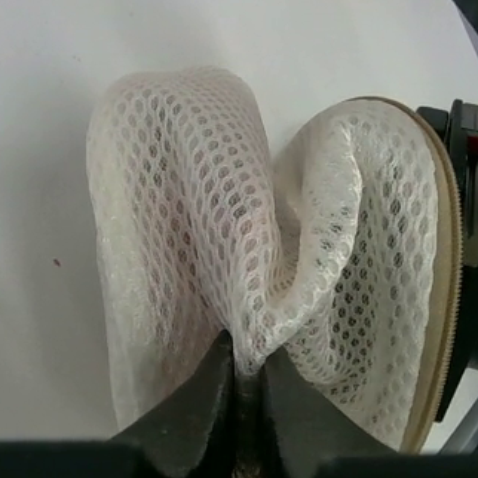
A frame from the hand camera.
lateral correction for the laundry bag near (213,208) - left 7 millimeters
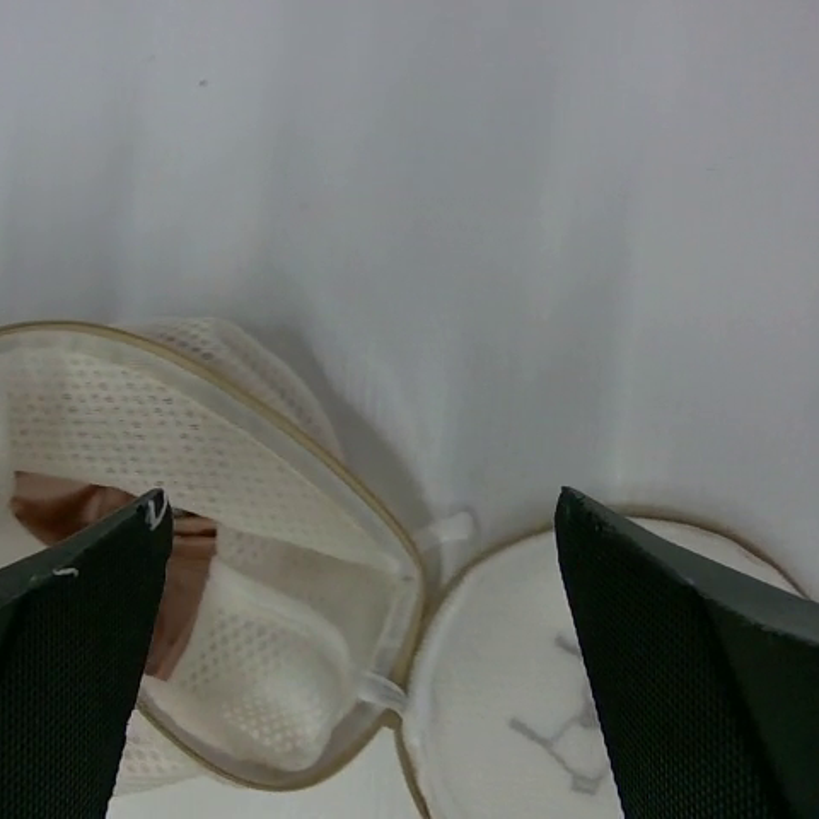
lateral correction for the drawing near (551,743) - right 72 millimeters
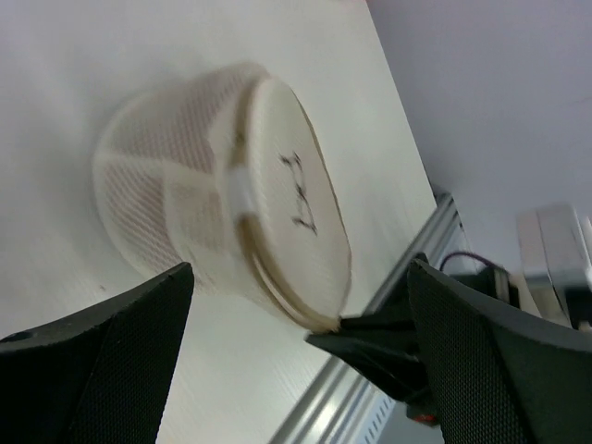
lateral correction for the laundry bag near (222,193) - left 38 millimeters
